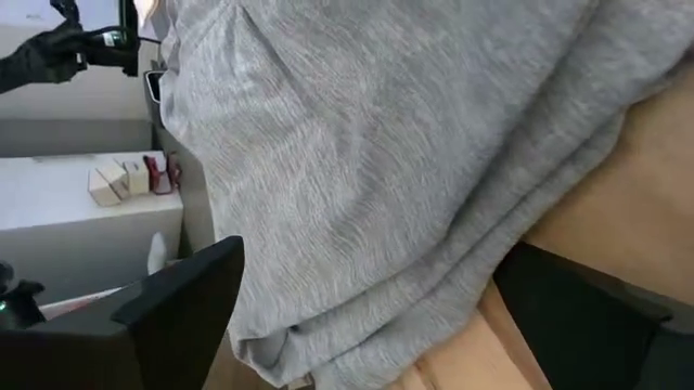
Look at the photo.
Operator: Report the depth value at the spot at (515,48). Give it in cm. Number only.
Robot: 8.4
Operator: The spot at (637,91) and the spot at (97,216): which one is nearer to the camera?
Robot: spot at (637,91)
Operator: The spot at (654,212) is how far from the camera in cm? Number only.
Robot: 7.2
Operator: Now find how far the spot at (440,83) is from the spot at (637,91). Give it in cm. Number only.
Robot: 4.6
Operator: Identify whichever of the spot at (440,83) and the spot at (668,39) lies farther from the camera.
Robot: spot at (440,83)
